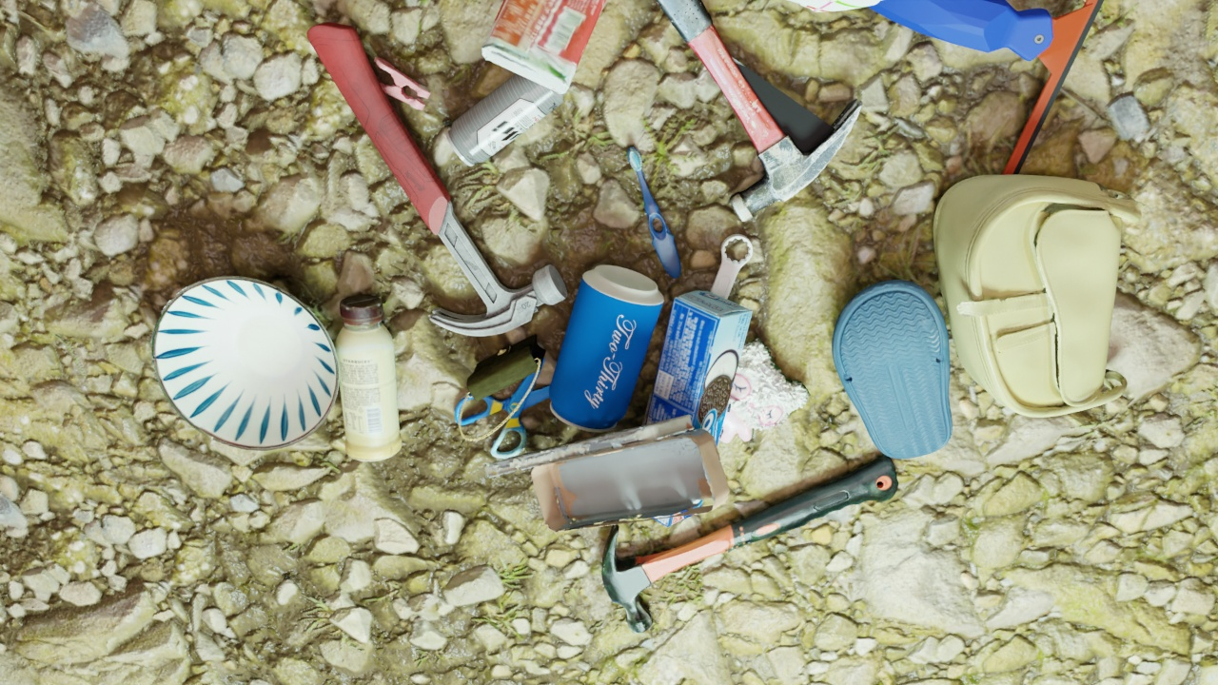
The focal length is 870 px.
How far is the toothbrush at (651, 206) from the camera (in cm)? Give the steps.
Edges: (627, 149), (679, 277)
True size across the line of sight ~ 12.9 cm
Size in the image = sqrt((679 - 627)**2 + (277 - 149)**2) = 138 px
Distance = focal length * true size / size in the image = 870 * 12.9 / 138 = 81.3 cm
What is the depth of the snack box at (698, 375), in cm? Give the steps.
Edges: (697, 289), (662, 421)
True size across the line of sight ~ 13.1 cm
Size in the image = sqrt((697 - 662)**2 + (421 - 289)**2) = 137 px
Distance = focal length * true size / size in the image = 870 * 13.1 / 137 = 83.2 cm
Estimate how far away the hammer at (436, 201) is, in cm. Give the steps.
Edges: (314, 25), (549, 305)
True size across the line of sight ~ 33.3 cm
Size in the image = sqrt((549 - 314)**2 + (305 - 25)**2) = 366 px
Distance = focal length * true size / size in the image = 870 * 33.3 / 366 = 79.2 cm
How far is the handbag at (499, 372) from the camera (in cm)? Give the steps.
Edges: (535, 335), (463, 440)
True size across the line of sight ~ 11.6 cm
Size in the image = sqrt((535 - 463)**2 + (440 - 335)**2) = 127 px
Distance = focal length * true size / size in the image = 870 * 11.6 / 127 = 79.5 cm
